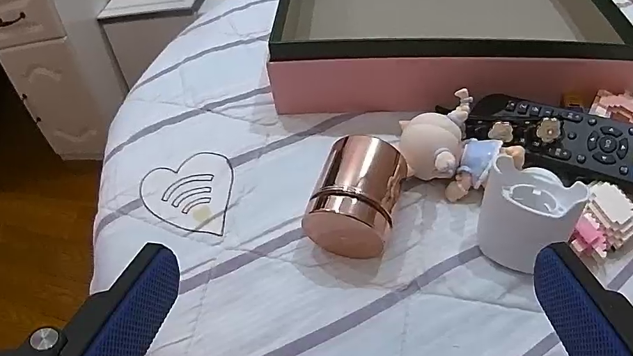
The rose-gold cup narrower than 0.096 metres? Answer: Yes
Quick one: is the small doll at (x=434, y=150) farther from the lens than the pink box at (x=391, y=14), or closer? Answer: closer
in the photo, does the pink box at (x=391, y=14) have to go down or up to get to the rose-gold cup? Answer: down
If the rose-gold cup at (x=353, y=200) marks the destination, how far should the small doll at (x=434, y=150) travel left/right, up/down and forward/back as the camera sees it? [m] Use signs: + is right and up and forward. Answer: (-0.046, -0.022, -0.036)
